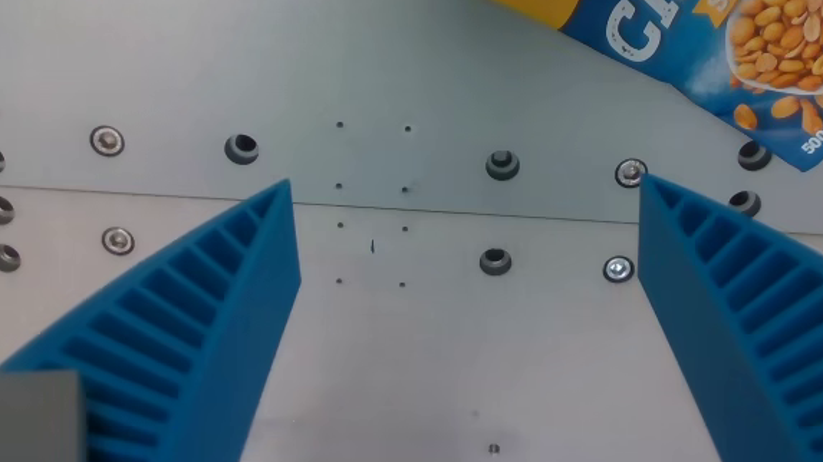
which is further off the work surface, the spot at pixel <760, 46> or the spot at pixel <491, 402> spot at pixel <760, 46>
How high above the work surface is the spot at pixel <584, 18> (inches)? 1.3
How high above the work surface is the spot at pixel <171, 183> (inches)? 0.0
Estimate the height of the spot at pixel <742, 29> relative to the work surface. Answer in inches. 1.3
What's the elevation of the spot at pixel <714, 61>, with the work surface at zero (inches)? 1.1
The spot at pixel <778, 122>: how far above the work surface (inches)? 0.6
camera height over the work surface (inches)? 16.7
